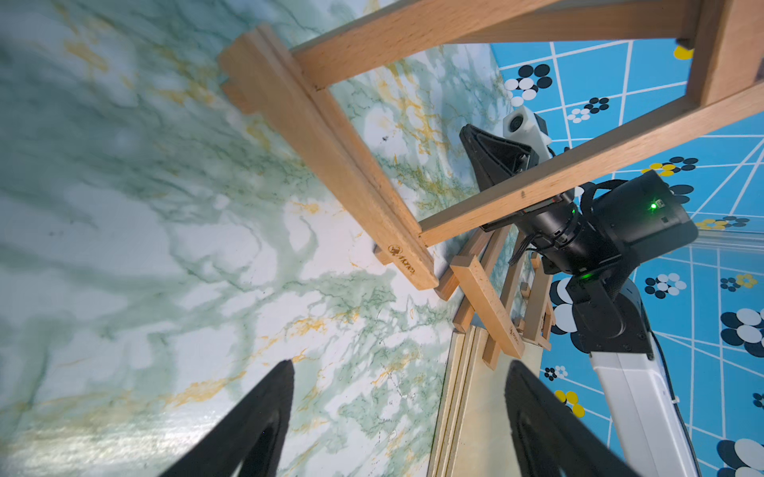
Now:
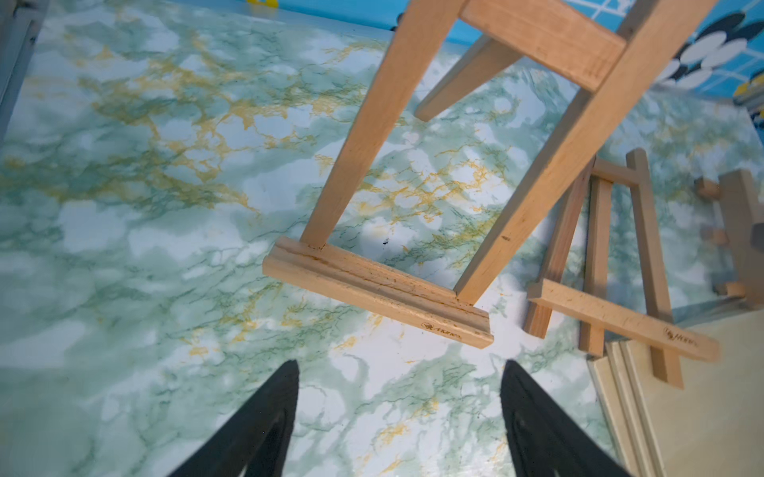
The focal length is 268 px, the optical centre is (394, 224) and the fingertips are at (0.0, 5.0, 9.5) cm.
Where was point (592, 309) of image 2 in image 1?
[488, 293]
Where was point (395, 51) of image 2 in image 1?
out of view
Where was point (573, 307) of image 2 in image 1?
[481, 286]
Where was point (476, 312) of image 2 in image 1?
[427, 255]
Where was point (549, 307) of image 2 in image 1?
[459, 280]
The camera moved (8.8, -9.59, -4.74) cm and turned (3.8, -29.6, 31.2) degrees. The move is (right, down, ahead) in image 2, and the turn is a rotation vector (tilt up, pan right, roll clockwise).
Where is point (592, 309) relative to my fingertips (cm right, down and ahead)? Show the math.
In image 1: (488, 293)
Lens distortion: small
With the camera's turn undone = (488, 293) rotated by (-3.8, 29.6, -31.2) degrees = (744, 211)
Shift in x = 744 − 592 = 152 px
Pixels from centre = 744 − 394 = 350 px
Depth = (focal length × move right − pixels from centre × move ahead) / shift = (268 × 8.8 − 350 × (-4.74)) / 152 = (2358.4 − (-1659)) / 152 = 4017.4 / 152 = 26.4 cm
Right of the camera ≈ 19.5 cm
Down from the camera ≈ 7.9 cm
Offset = (right, down, depth) − fingertips = (19.5, 7.9, 26.4) − (0.0, 5.0, 9.5) = (19.5, 2.9, 16.9) cm
Would the fingertips close on that exact spot? no
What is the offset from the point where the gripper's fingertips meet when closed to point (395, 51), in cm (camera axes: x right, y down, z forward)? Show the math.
In image 1: out of view, so can't triangulate
Depth by eye ≈ 12.7 cm
Right of the camera ≈ 0.0 cm
Down from the camera ≈ -7.7 cm
Offset = (right, down, depth) − fingertips = (0.0, -7.7, 12.7) − (0.0, 5.0, 9.5) = (0.0, -12.7, 3.2) cm
Would the fingertips close on that exact spot? no
